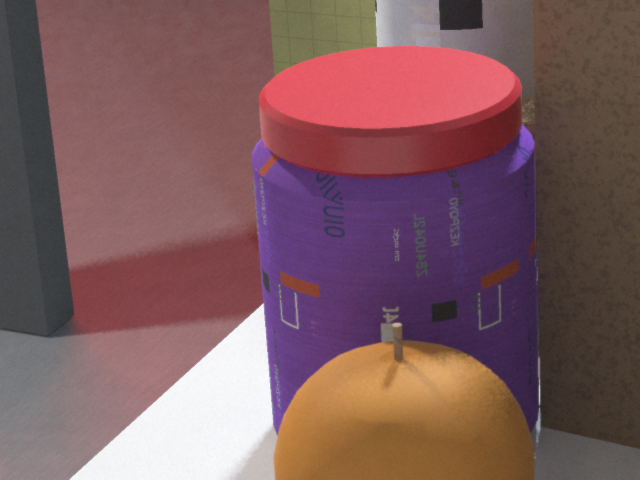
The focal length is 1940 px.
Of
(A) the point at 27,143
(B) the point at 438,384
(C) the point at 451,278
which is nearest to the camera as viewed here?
(B) the point at 438,384

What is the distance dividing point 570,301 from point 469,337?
4.3 cm

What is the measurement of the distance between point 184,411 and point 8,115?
1781 mm

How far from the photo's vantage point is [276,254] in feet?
1.88

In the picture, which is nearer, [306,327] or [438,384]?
[438,384]

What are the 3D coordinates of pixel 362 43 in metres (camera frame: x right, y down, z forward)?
(0.052, -0.241, 2.371)

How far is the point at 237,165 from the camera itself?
301.7 cm

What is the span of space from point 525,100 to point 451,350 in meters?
0.20

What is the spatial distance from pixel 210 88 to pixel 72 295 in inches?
33.19

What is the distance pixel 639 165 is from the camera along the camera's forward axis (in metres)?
0.56

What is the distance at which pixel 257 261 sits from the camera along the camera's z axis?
2674mm

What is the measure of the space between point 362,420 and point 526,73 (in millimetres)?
269

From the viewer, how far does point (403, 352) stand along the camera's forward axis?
52.4cm

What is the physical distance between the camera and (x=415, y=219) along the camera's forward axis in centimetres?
54.7

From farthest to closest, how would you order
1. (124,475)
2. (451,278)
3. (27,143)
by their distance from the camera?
(27,143)
(124,475)
(451,278)

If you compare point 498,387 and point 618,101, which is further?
point 618,101

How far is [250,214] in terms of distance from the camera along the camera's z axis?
9.287 feet

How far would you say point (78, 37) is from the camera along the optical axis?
3.69 m

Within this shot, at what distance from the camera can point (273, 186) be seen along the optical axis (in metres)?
0.56

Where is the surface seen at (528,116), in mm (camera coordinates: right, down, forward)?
(75, -44, 695)

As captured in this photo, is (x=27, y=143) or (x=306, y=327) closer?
(x=306, y=327)

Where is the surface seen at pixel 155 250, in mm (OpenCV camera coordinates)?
(-232, 15, 2730)
